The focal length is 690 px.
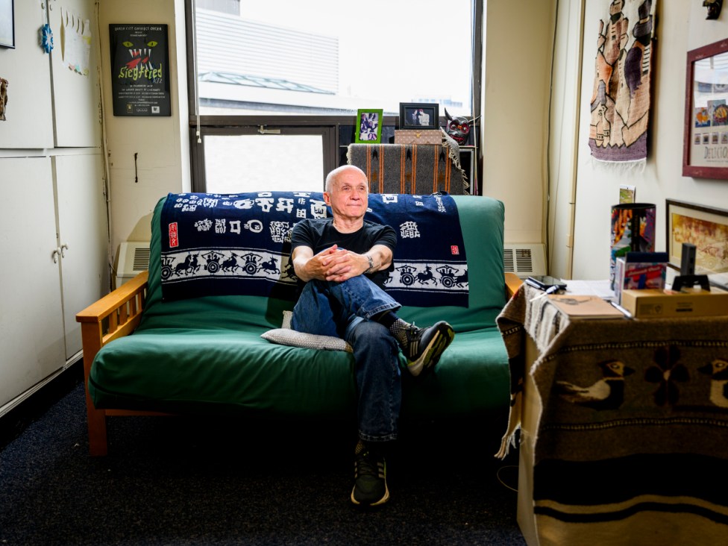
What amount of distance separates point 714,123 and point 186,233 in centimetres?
196

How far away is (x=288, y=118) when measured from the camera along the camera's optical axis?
3.74 meters

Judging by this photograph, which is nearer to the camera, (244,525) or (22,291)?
(244,525)

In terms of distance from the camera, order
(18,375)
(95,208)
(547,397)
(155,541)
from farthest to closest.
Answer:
(95,208) → (18,375) → (155,541) → (547,397)

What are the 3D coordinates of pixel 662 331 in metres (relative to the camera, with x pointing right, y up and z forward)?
(0.68, -0.13, 1.57)

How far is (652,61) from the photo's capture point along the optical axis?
89.8 inches

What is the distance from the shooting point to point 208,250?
2.83 m

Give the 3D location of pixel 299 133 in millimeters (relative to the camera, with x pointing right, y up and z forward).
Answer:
(-351, 762, 3765)

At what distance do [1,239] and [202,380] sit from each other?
1.00 meters

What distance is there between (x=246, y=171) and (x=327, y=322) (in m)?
1.69

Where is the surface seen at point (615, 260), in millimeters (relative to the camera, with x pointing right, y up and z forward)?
(651, 32, 1776)

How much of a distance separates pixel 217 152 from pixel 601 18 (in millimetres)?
2079

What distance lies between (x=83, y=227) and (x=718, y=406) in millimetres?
2783

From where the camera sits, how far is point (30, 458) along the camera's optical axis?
8.03ft

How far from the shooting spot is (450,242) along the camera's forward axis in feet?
9.32

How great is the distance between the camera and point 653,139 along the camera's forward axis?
7.57 ft

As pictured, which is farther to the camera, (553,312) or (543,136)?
(543,136)

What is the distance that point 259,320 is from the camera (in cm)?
273

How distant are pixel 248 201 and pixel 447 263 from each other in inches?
34.5

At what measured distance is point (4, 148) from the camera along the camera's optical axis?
102 inches

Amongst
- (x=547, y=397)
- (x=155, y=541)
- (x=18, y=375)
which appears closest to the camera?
(x=547, y=397)

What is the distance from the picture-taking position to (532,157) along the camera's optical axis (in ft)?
11.7

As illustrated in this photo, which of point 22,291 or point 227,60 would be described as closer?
point 22,291
